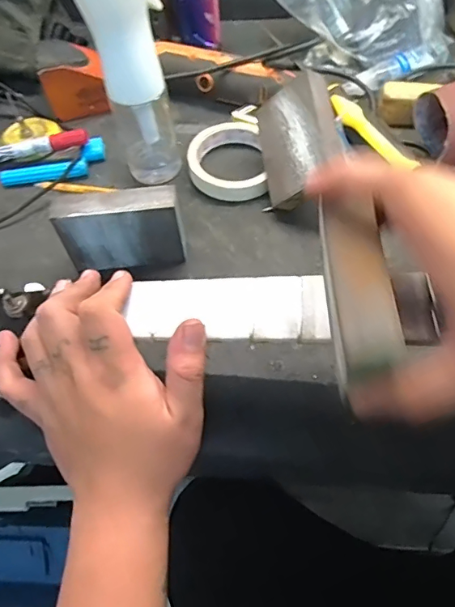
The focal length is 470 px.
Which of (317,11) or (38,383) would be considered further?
(317,11)

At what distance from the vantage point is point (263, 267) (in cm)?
41.7

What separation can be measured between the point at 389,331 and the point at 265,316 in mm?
101

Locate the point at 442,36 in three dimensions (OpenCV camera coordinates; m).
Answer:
(0.264, -0.328, 0.578)

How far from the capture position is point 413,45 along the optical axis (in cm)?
55.5

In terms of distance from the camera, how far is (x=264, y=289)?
309 mm

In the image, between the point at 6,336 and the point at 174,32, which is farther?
the point at 174,32

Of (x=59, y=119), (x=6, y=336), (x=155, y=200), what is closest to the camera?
(x=6, y=336)

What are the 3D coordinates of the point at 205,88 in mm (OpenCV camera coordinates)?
(-25, -242, 530)

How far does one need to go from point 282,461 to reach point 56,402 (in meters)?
0.169

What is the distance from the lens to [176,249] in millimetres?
410

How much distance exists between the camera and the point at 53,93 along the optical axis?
525 mm

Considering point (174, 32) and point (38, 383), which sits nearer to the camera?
point (38, 383)

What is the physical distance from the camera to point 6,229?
0.469m

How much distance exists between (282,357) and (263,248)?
11.1 cm

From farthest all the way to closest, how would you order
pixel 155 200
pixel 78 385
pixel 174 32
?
pixel 174 32, pixel 155 200, pixel 78 385

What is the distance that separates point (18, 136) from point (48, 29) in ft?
0.439

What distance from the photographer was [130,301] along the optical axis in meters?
0.317

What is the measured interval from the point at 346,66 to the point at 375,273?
443mm

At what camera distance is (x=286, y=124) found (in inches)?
16.70

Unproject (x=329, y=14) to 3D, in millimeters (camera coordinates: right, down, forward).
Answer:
(119, -338, 550)

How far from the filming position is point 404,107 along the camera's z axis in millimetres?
482

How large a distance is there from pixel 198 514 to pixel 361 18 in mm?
578
